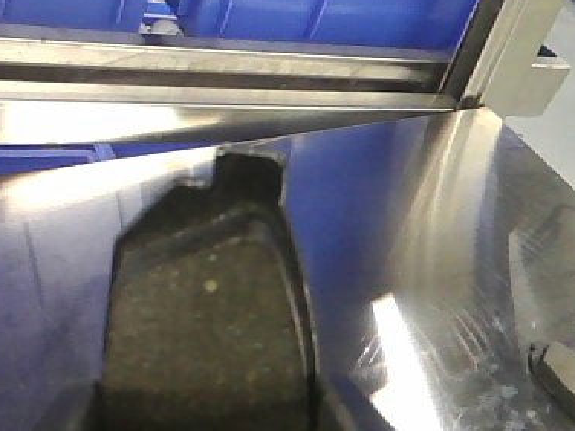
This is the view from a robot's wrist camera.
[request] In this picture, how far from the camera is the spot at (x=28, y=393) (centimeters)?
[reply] 43
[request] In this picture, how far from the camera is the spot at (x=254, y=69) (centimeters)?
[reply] 70
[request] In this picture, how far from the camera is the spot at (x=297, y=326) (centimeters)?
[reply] 11
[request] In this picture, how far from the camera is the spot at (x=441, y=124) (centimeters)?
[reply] 75
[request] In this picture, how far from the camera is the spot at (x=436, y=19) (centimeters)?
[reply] 82
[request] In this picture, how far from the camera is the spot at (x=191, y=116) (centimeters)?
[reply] 66
